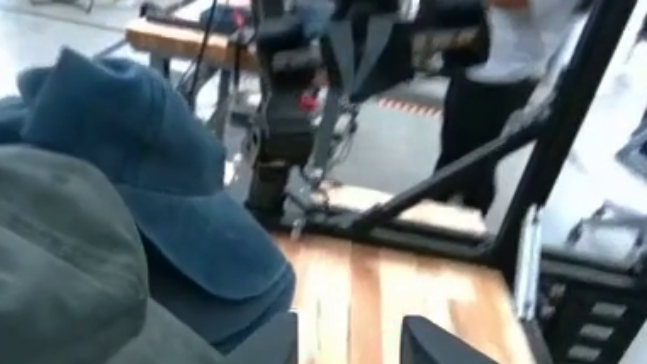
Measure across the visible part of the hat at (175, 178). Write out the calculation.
Actual size: about 20.7 cm
Endpoints: (44, 68), (286, 271)
Apparent size = sqrt((286 - 44)^2 + (271 - 68)^2) = 316 px
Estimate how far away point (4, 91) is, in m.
3.233
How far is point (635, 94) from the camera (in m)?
3.500
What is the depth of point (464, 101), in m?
2.126
